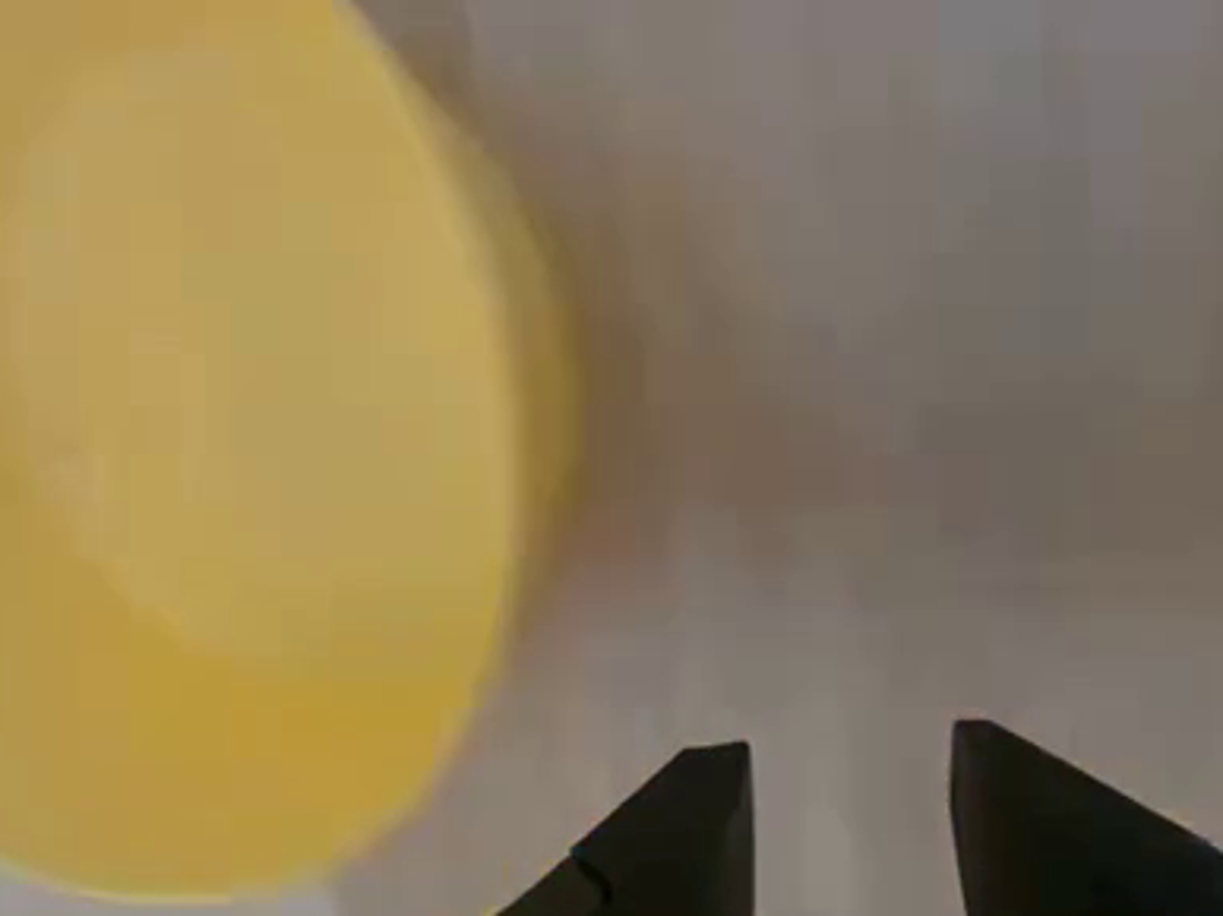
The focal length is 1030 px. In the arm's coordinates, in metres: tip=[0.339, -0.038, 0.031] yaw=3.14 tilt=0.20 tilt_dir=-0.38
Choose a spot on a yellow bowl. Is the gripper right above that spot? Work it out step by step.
Yellow bowl: pixel (150, 361)
Where the gripper would land: (866, 644)
Error right in the picture ~ -0.105 m
Error up in the picture ~ 0.040 m
Picture right, in the arm's axes = (cos(yaw), sin(yaw)) = (cos(3.14), sin(3.14)) = (-1.000, 0.002)
Picture up, in the arm's axes = (-sin(yaw), cos(yaw)) = (-0.002, -1.000)
Move = error right * picture right + error up * picture up = -0.105 * (-1.000, 0.002) + 0.040 * (-0.002, -1.000) = (0.105, -0.040) m
New position = tip + move = (0.339, -0.038) + (0.105, -0.040) = (0.444, -0.078) m
Distance to move = sqrt(0.105**2 + (-0.040)**2) = 0.112 m
Lined up (within 0.02 m)? 0.112 >= 0.02, so no
